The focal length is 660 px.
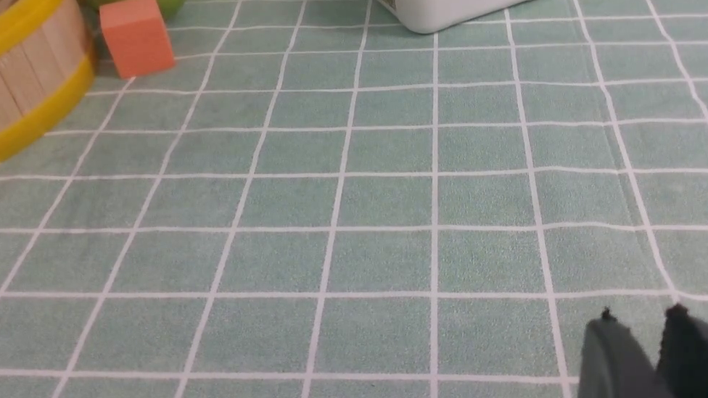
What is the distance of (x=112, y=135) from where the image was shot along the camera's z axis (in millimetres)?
390

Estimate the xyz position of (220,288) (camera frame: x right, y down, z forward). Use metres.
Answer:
(-0.059, 0.040, 0.295)

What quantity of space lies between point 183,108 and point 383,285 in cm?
18.9

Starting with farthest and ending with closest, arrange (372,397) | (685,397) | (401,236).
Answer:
1. (401,236)
2. (372,397)
3. (685,397)

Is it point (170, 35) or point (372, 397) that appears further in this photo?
point (170, 35)

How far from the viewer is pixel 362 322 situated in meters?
0.273

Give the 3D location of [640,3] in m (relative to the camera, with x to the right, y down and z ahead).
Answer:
(0.195, -0.133, 0.446)

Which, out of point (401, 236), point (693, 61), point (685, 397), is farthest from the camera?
point (693, 61)

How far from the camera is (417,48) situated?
1.411 feet

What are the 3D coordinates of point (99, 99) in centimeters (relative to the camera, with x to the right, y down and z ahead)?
(-16.0, -6.2, 41.8)

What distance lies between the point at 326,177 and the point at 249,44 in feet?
0.516

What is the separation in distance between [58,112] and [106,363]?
191 millimetres

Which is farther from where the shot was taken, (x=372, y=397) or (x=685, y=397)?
(x=372, y=397)

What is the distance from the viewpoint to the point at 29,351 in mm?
280

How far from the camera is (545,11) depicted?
1.482 ft

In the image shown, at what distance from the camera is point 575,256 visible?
0.946 feet

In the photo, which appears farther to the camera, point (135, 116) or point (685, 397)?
point (135, 116)

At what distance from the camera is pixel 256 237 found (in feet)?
1.038

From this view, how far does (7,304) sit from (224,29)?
250 mm

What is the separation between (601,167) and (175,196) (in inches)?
8.61

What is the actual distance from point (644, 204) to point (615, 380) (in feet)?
0.768

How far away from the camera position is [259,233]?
319 mm

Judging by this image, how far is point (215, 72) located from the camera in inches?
17.00
